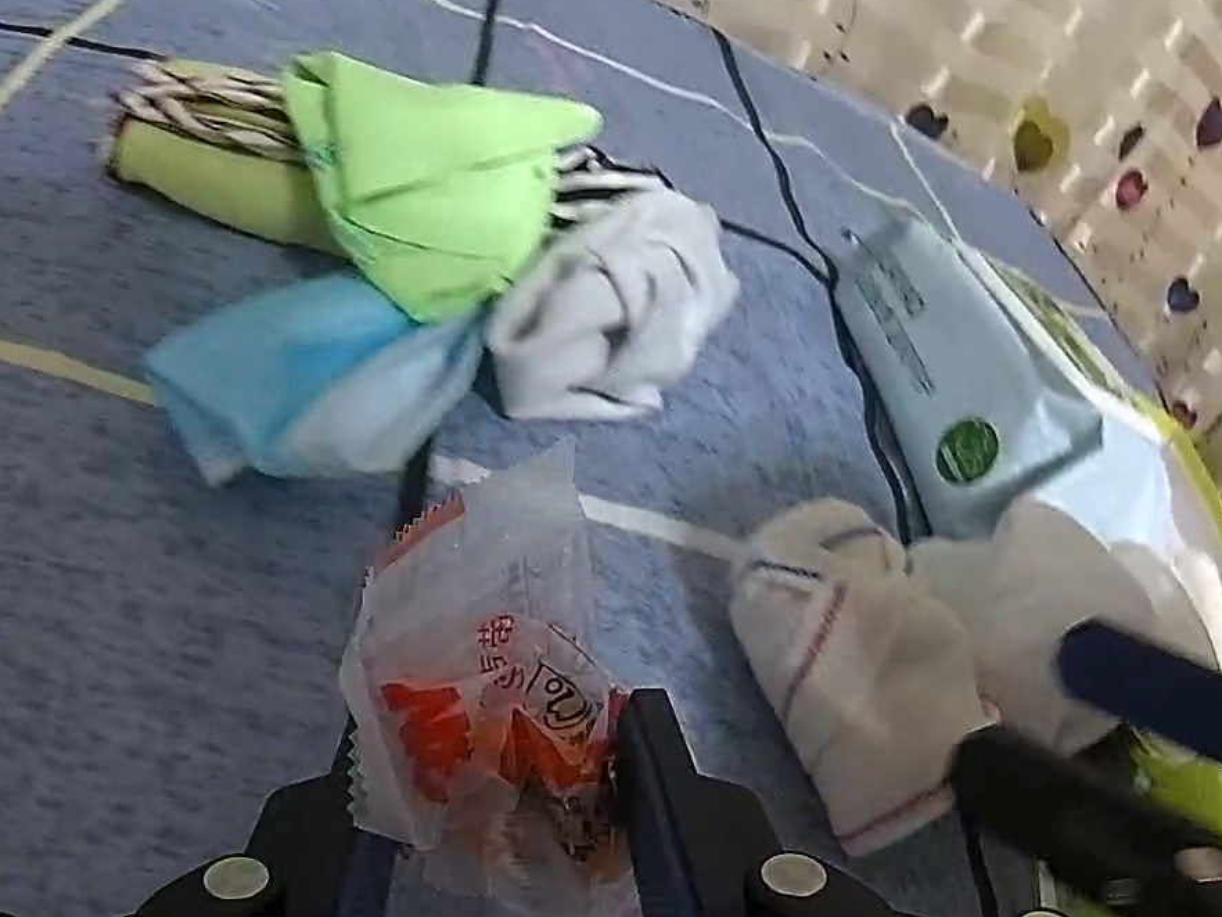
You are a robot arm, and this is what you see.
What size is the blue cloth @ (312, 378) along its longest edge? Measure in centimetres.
7.3 cm, roughly.
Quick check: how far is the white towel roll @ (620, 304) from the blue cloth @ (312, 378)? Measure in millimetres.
It's about 79 mm.
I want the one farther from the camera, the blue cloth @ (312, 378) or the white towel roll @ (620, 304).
The white towel roll, by depth.
